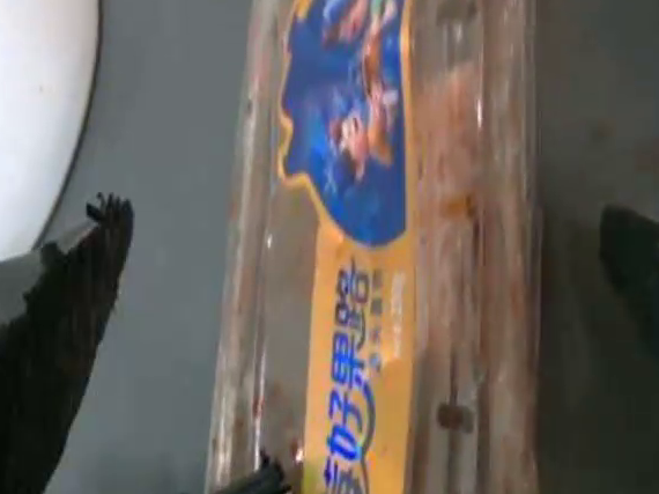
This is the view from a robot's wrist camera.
From this vantage point, how far off is the tray near column 378, row 266?
Answer: 136 mm
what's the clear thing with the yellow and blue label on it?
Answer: it's a clear plastic food container.
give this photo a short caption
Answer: packaged food on a grey surface
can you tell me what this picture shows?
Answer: a slightly blurry close-up of a clear plastic package with a cartoon label, lying on a grey surface with dark gripper fingers at the edges and part of a white rounded object in the corner.
Find the distance between the spot at pixel column 187, row 30 and the camera.
Answer: 273 mm
Looking at this photo, would you say the spot at pixel column 565, row 481 is nearer to the camera than the spot at pixel column 525, row 399?
Answer: No
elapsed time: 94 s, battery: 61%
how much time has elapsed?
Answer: 94 seconds have elapsed.
